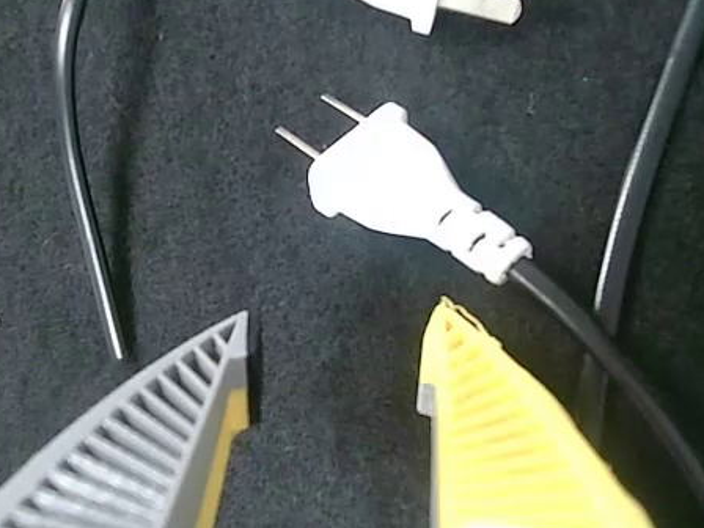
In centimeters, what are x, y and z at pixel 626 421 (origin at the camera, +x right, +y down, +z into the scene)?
(4.7, 2.7, 13.1)

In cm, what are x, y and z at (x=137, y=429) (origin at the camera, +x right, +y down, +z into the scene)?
(-2.9, 2.2, 9.6)

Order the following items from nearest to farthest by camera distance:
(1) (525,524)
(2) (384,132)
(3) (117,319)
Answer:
(1) (525,524) < (2) (384,132) < (3) (117,319)

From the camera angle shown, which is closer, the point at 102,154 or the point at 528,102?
the point at 528,102

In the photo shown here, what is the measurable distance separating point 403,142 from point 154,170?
6.5cm

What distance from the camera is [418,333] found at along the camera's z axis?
0.469ft

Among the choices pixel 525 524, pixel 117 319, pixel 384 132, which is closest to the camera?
pixel 525 524

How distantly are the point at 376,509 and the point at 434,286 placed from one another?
4.5cm

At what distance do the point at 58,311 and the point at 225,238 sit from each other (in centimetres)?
4.8

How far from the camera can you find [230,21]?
0.527ft

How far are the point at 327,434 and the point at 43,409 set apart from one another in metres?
0.072

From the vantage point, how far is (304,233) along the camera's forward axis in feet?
0.497

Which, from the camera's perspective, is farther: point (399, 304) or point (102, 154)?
point (102, 154)

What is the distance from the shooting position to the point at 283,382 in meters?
0.150

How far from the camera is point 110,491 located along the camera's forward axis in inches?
3.37

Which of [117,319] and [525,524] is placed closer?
[525,524]

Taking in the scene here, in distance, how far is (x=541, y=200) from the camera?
0.138 metres

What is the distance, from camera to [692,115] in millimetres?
132

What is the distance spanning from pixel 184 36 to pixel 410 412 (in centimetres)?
9.9

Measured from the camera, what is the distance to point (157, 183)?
163mm

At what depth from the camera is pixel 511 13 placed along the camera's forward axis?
0.139 m

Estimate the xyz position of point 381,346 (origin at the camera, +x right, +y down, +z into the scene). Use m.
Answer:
(0.006, 0.016, 0.145)

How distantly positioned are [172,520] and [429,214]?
0.223ft
